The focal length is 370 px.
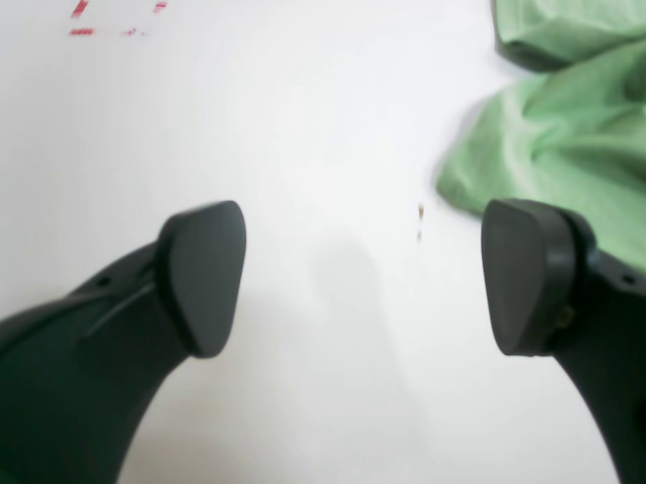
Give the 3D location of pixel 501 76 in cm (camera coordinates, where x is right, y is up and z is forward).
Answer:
(12.6, 11.7, 24.4)

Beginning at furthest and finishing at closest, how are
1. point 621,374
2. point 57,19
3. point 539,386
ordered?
point 57,19, point 539,386, point 621,374

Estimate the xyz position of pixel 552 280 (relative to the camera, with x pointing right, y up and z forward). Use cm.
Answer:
(4.4, -0.7, 6.4)

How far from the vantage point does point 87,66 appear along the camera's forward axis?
1.073ft

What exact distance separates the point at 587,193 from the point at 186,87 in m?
0.287

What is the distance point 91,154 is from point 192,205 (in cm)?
9.5

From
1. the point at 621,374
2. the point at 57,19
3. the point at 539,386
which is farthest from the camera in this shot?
the point at 57,19

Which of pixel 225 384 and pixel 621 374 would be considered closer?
pixel 621 374

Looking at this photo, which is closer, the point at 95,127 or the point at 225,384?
the point at 225,384

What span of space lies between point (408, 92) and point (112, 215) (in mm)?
210

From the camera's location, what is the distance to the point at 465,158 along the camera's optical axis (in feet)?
0.704

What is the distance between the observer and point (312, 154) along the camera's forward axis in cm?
24.2

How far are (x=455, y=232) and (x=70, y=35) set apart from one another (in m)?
0.375

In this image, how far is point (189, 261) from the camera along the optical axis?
3.24 inches

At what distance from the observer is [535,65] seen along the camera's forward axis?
0.801 feet

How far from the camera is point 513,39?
252 millimetres

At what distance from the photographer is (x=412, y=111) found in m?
0.243

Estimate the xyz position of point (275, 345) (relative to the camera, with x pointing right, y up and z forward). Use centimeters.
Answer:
(-2.3, -5.4, 19.3)

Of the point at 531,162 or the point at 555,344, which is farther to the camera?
the point at 531,162

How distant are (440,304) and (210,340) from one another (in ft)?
0.428

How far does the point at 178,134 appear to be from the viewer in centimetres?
27.1

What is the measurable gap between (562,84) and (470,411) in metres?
0.220

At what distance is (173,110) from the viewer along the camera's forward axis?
28.4 centimetres
